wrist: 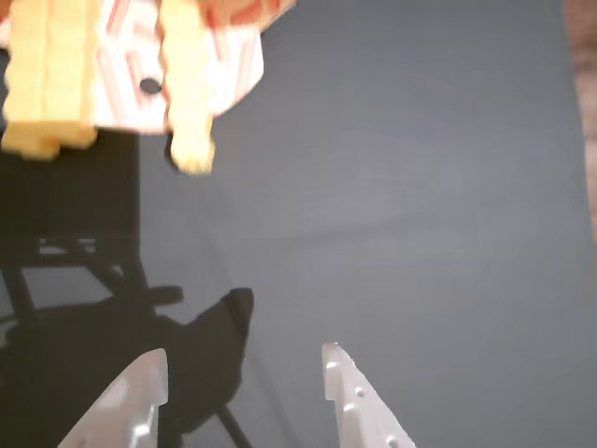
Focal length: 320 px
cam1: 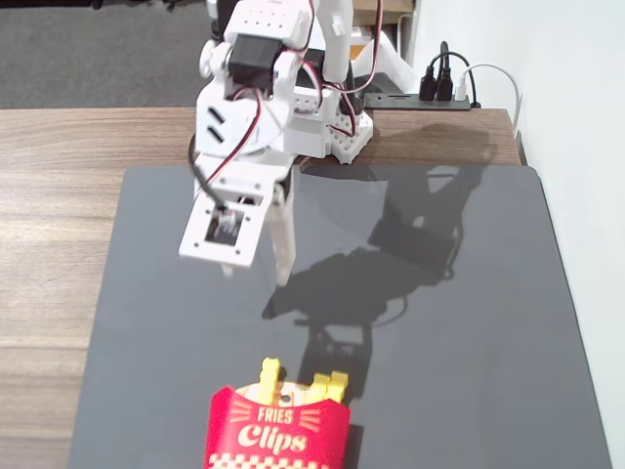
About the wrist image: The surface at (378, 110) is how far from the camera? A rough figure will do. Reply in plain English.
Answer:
It's 15 centimetres away.
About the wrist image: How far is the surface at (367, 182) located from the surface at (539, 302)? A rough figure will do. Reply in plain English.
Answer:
11 centimetres
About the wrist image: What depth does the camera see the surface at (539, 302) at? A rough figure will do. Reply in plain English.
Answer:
That's 17 centimetres.
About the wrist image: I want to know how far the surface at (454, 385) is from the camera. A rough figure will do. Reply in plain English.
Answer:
Estimated at 16 centimetres.
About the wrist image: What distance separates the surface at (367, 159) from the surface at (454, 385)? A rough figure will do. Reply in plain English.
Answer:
roughly 12 centimetres
